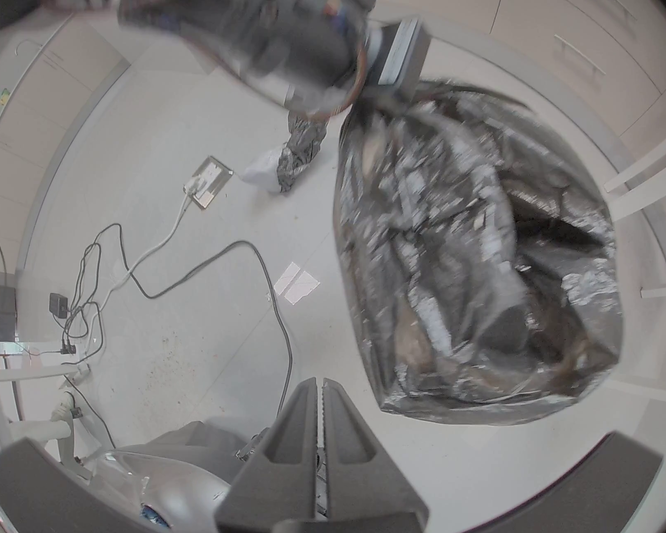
Prompt: Work out how far pixel (204, 96) is from the camera's viewpoint. Round it.
Response: Around 53 cm.

Prompt: Pixel (175, 158) vs pixel (211, 312): is the first one nearer the camera?
Response: No.

Prompt: Is pixel (174, 396) at less than 70 cm from the camera?
Response: Yes.

Prompt: Distance of pixel (302, 211) from the lens? Round it.
Response: Around 41 cm.

